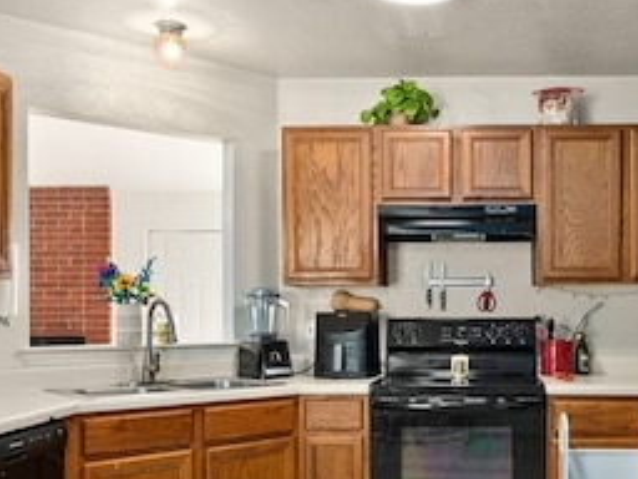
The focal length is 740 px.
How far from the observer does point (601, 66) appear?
11.6 feet

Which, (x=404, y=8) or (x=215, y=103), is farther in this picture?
(x=215, y=103)

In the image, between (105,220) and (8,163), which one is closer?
(8,163)

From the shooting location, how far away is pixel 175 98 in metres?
3.82

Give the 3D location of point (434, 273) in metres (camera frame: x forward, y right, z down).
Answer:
(3.76, 0.60, 0.18)

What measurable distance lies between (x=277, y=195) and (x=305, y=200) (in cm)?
36

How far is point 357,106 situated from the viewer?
13.1 feet

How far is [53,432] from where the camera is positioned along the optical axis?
2665 mm

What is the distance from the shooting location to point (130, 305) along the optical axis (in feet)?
11.9

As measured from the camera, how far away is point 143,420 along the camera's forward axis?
9.52 ft

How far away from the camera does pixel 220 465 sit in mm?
3030

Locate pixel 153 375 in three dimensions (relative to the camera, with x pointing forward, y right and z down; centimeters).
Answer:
(344, -71, 61)

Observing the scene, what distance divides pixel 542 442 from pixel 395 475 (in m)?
0.65

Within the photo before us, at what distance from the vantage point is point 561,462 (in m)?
2.78

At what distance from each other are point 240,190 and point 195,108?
44 cm

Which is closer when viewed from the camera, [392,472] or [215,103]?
[392,472]

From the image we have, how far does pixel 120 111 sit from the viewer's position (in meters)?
3.69

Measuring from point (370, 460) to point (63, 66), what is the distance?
2.14 m

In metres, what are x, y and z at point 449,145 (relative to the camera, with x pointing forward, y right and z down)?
(3.56, 0.64, -0.44)

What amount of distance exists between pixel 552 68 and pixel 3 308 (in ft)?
8.77

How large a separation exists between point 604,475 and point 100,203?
2.87 meters
